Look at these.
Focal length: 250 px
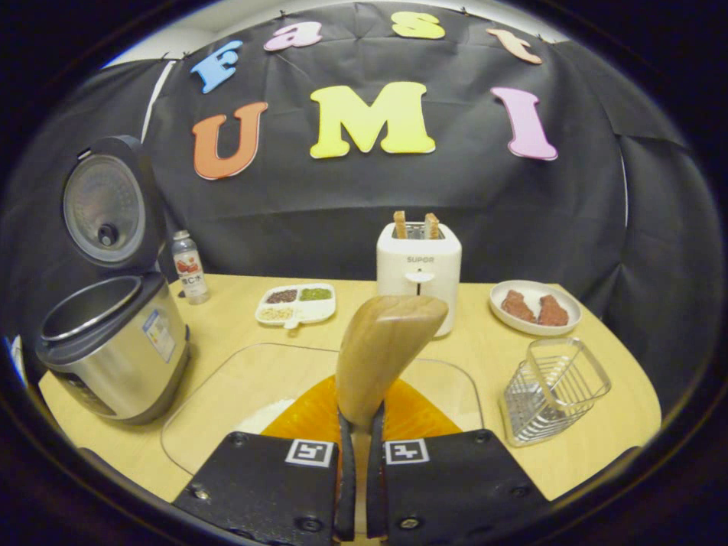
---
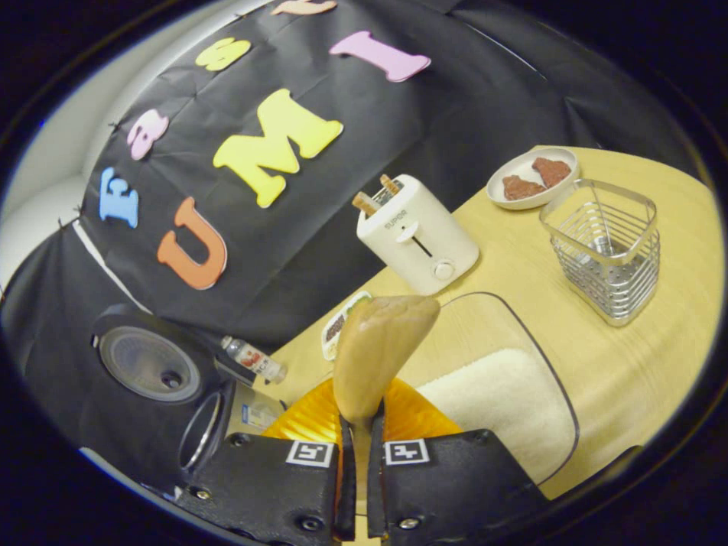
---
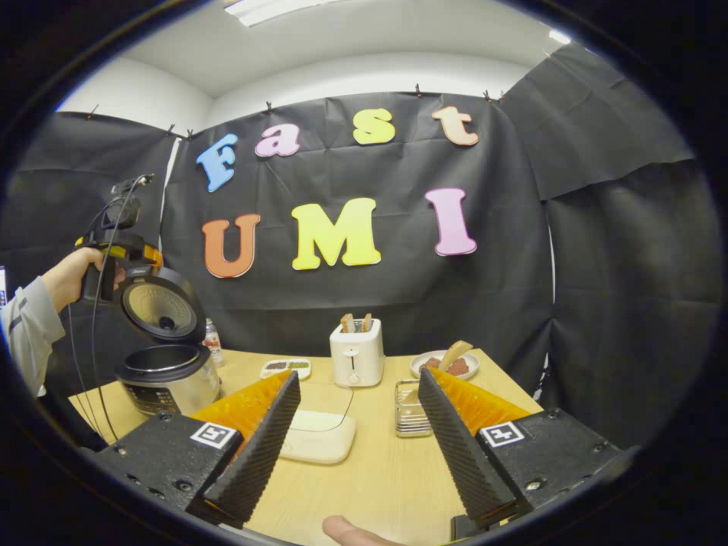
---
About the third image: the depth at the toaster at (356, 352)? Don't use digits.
twenty-three inches
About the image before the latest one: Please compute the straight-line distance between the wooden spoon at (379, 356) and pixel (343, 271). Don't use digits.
twenty-six inches
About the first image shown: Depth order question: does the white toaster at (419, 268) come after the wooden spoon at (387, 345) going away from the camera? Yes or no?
yes
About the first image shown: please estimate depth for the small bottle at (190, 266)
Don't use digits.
eighteen inches
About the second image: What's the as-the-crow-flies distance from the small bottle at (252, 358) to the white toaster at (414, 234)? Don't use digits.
nineteen inches
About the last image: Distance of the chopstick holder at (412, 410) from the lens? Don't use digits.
fourteen inches
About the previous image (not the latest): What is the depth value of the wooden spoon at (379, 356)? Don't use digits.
three inches
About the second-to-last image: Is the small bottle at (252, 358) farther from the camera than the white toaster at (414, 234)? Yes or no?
yes
